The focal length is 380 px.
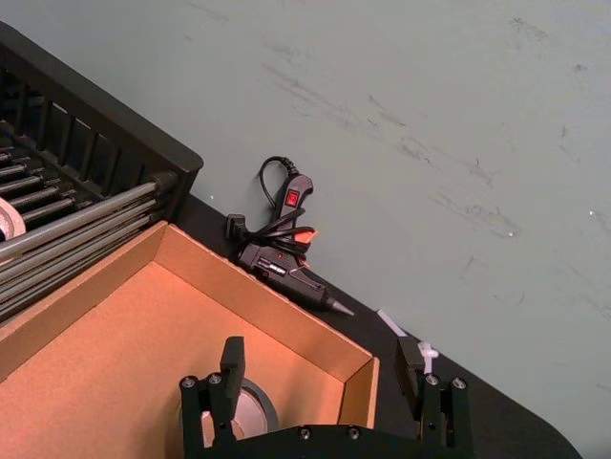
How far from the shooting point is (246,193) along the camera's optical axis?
1.299ft

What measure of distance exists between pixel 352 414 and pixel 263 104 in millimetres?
275

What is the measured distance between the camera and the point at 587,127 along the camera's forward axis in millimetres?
292

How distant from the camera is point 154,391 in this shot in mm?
228

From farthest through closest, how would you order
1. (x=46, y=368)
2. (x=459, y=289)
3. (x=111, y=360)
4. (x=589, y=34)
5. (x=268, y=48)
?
1. (x=459, y=289)
2. (x=268, y=48)
3. (x=589, y=34)
4. (x=111, y=360)
5. (x=46, y=368)

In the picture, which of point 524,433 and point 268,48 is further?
point 524,433

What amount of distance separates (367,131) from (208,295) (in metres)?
0.199

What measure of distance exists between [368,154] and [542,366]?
287 millimetres

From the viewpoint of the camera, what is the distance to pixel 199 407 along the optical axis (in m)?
0.144

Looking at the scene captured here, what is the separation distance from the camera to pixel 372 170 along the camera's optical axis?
35.0cm

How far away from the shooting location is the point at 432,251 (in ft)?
1.205

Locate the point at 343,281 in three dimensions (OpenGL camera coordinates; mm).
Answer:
(38, -50, -409)

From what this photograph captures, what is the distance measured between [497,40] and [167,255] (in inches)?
12.13

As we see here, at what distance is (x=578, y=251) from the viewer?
0.332 meters

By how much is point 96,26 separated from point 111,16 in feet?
0.068

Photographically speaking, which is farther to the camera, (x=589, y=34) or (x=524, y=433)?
(x=524, y=433)

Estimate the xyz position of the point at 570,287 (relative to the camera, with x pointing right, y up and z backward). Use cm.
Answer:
(24.5, -4.9, -34.8)

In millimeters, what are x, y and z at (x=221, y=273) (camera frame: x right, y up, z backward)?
(-68, -31, -299)

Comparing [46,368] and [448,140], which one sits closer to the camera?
[46,368]

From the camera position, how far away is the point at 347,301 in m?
0.404

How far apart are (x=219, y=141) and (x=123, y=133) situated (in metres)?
0.116

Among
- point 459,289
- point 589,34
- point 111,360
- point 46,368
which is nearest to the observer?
point 46,368

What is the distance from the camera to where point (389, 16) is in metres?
0.298
